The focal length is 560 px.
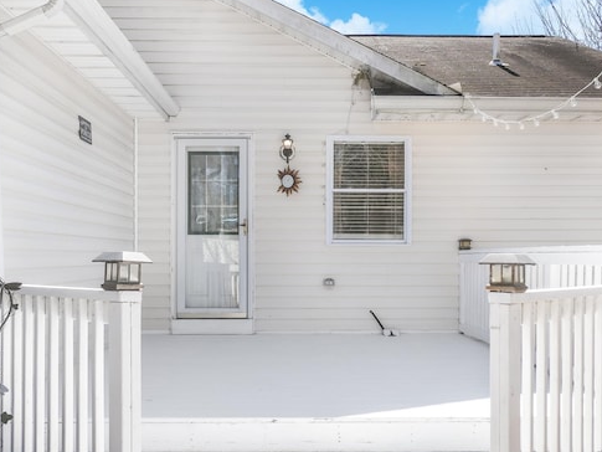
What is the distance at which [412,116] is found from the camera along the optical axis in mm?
5762

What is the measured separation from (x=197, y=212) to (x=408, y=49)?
12.2 feet

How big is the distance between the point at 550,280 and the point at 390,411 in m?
1.86

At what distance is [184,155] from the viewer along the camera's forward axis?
20.0 ft

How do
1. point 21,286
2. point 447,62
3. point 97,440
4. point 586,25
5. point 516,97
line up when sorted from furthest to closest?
point 586,25 → point 447,62 → point 516,97 → point 21,286 → point 97,440

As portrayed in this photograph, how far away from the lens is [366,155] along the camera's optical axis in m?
6.13

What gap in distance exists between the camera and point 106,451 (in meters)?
2.98

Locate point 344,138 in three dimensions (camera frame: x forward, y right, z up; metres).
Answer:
(6.06, 0.47, 0.94)

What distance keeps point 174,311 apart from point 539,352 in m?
4.60

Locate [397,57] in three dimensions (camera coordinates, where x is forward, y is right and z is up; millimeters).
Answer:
(7163, 1223, 2121)

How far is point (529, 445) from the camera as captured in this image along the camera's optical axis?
6.27 feet

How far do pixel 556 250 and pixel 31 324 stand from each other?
142 inches

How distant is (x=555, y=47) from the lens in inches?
309

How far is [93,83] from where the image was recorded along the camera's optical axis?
4.78m

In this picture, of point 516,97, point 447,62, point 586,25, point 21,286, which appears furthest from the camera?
point 586,25

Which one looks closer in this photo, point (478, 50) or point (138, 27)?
point (138, 27)

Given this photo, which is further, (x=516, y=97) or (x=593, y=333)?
(x=516, y=97)

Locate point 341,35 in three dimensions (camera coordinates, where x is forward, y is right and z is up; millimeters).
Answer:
(5596, 404, 1875)

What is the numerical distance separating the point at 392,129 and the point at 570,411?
430cm

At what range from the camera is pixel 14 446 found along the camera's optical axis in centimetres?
224

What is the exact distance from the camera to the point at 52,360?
2.09m

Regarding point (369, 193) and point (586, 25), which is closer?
point (369, 193)

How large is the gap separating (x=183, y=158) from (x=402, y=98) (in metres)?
2.40
